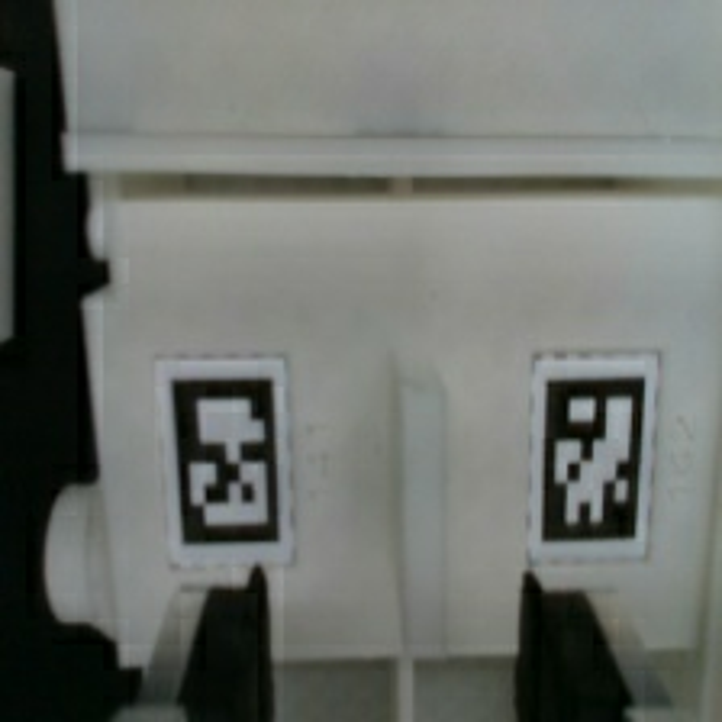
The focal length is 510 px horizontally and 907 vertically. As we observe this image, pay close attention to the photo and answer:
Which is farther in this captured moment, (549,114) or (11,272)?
(11,272)

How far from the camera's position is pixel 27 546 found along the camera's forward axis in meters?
0.166

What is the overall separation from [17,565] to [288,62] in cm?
13.2

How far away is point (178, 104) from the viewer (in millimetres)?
119

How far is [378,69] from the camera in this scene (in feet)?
0.387

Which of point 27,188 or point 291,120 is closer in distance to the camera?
point 291,120

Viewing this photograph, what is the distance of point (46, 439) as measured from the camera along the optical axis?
0.161m

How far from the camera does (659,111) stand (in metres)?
0.118

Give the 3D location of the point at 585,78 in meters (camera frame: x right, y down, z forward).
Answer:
(0.050, -0.036, 0.118)

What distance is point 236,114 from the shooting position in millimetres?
119

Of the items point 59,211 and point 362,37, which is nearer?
point 362,37

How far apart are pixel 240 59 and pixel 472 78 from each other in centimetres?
5.4

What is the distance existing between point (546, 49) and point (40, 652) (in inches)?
7.36

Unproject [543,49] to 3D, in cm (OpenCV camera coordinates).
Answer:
(4.1, -4.0, 11.7)

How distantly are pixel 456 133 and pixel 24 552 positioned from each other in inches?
6.10

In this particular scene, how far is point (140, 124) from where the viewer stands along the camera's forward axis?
0.119m

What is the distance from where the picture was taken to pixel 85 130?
0.388 ft

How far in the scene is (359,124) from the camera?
11.9 centimetres

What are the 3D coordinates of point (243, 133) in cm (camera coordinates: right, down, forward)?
(-2.8, -2.9, 11.7)

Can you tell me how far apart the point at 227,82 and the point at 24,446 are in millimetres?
101

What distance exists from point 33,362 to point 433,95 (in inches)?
5.09
